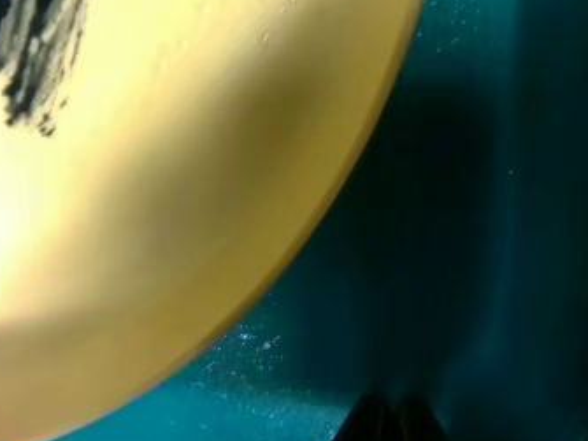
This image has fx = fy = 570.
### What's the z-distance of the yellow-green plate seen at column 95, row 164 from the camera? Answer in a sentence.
The distance from the camera to the yellow-green plate seen at column 95, row 164 is 9.6cm.

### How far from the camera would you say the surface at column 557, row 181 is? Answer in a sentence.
Measured from the camera, the surface at column 557, row 181 is 8.0cm away.

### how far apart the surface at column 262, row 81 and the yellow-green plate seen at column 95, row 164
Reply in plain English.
Straight-line distance, the surface at column 262, row 81 to the yellow-green plate seen at column 95, row 164: 3.1cm.

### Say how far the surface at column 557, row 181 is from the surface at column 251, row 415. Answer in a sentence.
The estimated distance from the surface at column 251, row 415 to the surface at column 557, row 181 is 6.7cm.

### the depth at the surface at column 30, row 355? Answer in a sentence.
The range from the camera to the surface at column 30, row 355 is 10.1cm.

